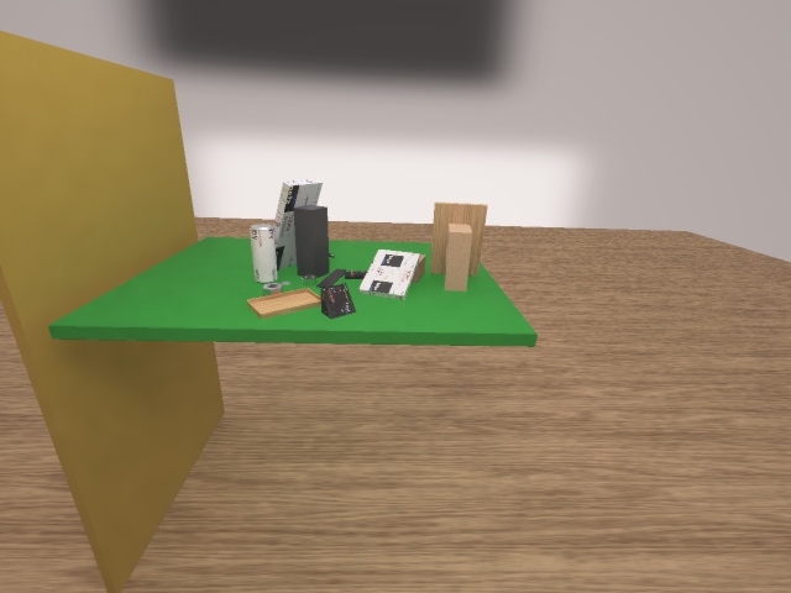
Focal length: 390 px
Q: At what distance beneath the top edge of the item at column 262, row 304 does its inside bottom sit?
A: 0.4 inches.
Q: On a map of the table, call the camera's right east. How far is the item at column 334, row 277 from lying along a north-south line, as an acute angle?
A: 11°.
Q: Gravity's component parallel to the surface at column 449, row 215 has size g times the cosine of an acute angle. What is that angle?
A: 10°.
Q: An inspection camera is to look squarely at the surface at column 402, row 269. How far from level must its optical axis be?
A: 67°.
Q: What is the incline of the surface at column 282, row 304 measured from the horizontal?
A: 4°.
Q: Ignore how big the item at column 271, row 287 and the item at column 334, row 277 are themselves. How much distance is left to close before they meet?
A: 3.1 inches.
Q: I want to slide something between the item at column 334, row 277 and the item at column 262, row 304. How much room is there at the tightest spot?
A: 1.6 inches.
